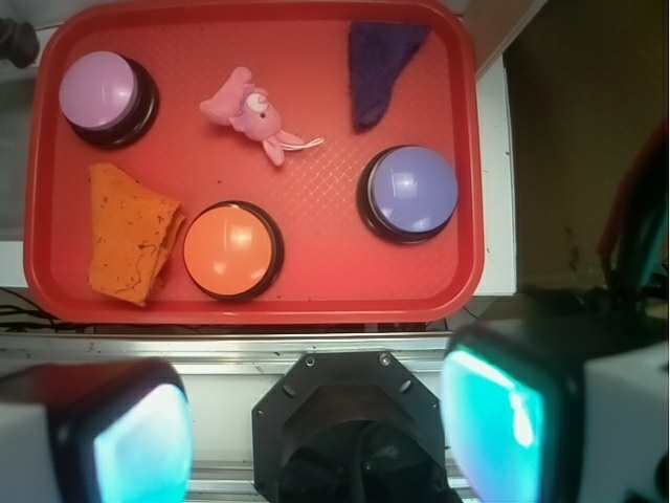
Estimate the distance between the camera and the pink button at 99,93.
(1) 99 centimetres
(2) 28 centimetres
(3) 185 centimetres
(4) 52 centimetres
Answer:
(2)
Determine whether the pink plush toy at 252,116 is located at a distance greater than 13 centimetres from the camera.
(1) No
(2) Yes
Answer:
(2)
How far is the purple cloth at 379,68 from me, looking through this camera?
(1) 31 centimetres
(2) 17 centimetres
Answer:
(1)
Are the camera and the point at 57,276 less than 12 centimetres apart?
(1) Yes
(2) No
Answer:
(2)
depth from camera for the point at 479,55
(1) 30 centimetres
(2) 54 centimetres
(3) 17 centimetres
(4) 9 centimetres
Answer:
(1)
how far the pink button at 99,93 from the pink plush toy at 252,116
(1) 13 centimetres
(2) 9 centimetres
Answer:
(1)
Roughly how far is the point at 57,276 from the purple cloth at 379,68 in the actual scene?
(1) 17 centimetres
(2) 8 centimetres
(3) 35 centimetres
(4) 4 centimetres
Answer:
(3)
Distance of the point at 67,352 from the lens?
(1) 30 centimetres
(2) 54 centimetres
(3) 98 centimetres
(4) 16 centimetres
Answer:
(1)
